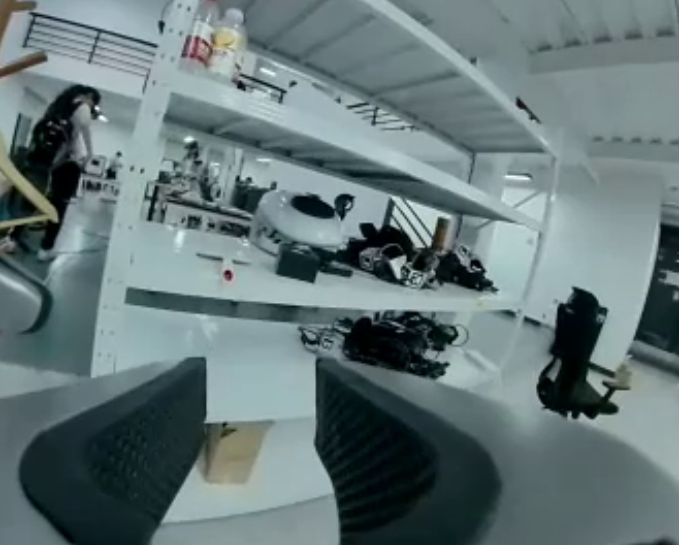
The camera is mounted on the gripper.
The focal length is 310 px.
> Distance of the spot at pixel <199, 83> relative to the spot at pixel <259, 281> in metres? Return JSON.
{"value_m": 0.474}
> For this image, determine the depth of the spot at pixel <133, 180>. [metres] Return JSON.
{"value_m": 0.473}
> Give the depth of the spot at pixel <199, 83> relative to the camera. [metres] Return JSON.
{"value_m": 0.497}
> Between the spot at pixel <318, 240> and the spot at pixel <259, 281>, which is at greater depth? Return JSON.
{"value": "spot at pixel <318, 240>"}
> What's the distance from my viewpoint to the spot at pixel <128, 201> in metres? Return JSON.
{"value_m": 0.482}
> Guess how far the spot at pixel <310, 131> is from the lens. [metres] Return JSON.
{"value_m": 0.694}
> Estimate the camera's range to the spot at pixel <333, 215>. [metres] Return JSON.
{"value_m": 1.127}
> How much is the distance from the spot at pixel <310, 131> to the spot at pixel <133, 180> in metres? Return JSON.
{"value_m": 0.425}
